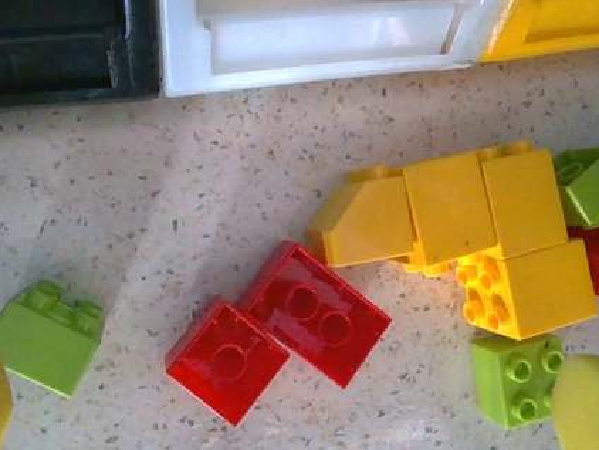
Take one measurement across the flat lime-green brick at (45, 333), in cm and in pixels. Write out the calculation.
Physical size ≈ 3.1 cm
Opposite edges: (2, 312), (93, 357)
Size in pixels = √((93 − 2)² + (357 − 312)²) = 102 px
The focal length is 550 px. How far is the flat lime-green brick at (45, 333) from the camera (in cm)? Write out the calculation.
Distance = focal length × physical size ÷ size in pixels = 550 × 3.1 ÷ 102 = 16.7 cm
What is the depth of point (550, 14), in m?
0.208
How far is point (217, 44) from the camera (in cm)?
17.8
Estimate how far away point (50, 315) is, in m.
0.175
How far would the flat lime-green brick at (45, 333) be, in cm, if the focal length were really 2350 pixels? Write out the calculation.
Distance = focal length × physical size ÷ size in pixels = 2350 × 3.1 ÷ 102 = 71.4 cm
